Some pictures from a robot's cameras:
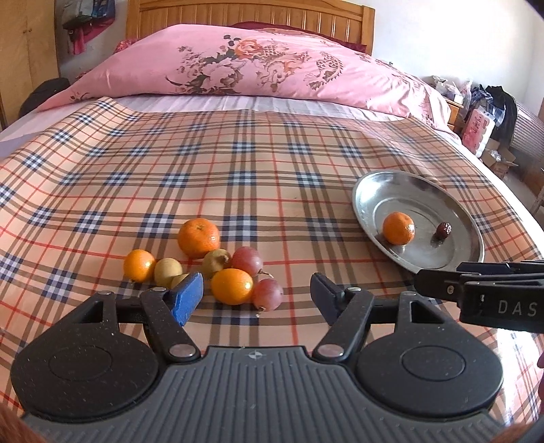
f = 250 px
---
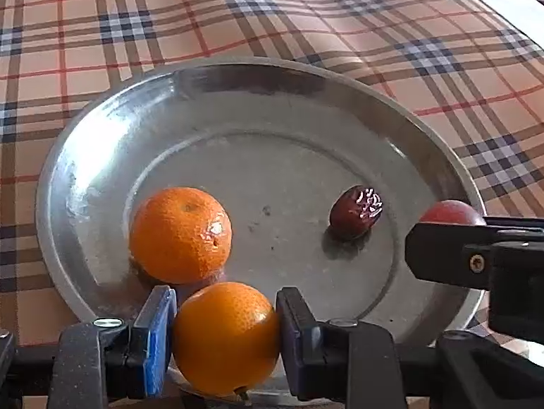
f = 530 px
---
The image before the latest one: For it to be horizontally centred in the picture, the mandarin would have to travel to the left.
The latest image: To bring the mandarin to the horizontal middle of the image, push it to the right.
